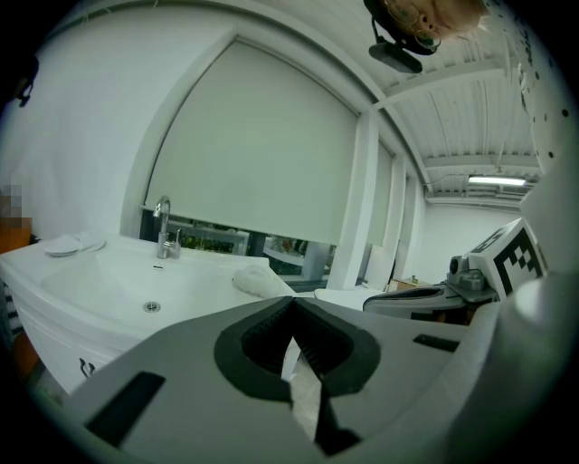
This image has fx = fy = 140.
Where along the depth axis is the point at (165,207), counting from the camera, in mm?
405 millimetres.
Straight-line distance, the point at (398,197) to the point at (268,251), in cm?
207.4 centimetres.
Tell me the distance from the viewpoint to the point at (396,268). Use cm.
222.9 centimetres.
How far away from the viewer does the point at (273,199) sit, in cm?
91.6 centimetres.
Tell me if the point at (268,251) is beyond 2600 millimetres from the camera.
No.
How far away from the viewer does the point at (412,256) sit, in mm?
2277 millimetres.
